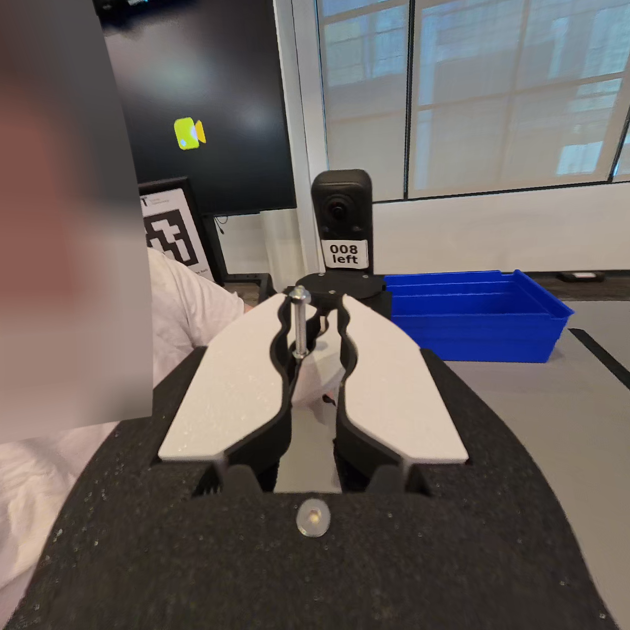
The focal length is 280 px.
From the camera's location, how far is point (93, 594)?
0.039 metres

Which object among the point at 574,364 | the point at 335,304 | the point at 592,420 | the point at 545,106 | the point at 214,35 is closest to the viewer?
the point at 335,304

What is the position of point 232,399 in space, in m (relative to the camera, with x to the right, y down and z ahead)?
(-0.022, 0.022, 0.074)

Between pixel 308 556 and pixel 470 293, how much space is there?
0.702 m

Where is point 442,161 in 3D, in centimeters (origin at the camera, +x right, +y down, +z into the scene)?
(111.1, -133.1, 250.2)

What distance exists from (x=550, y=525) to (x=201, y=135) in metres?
1.924

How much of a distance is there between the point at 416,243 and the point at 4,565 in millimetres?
2975

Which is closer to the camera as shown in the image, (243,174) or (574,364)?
(574,364)

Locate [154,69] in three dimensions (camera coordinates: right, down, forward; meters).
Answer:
(-0.805, -1.231, 1.451)

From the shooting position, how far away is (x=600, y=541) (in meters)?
0.259

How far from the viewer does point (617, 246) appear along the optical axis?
7.886 feet

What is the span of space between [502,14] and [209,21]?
2.090 m

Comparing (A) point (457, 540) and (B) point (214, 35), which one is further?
(B) point (214, 35)

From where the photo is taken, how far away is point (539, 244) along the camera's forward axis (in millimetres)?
2532

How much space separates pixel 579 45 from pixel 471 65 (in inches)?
26.82

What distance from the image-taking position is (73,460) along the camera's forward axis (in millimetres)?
275

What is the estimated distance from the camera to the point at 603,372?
45.1 cm

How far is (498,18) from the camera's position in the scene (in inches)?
80.92

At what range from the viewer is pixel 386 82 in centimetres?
236.0

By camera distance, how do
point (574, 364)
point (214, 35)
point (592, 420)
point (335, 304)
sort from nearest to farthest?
point (335, 304) → point (592, 420) → point (574, 364) → point (214, 35)

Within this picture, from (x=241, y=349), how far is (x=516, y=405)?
1.540 feet

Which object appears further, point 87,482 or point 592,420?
point 592,420

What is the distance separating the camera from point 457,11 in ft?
6.853
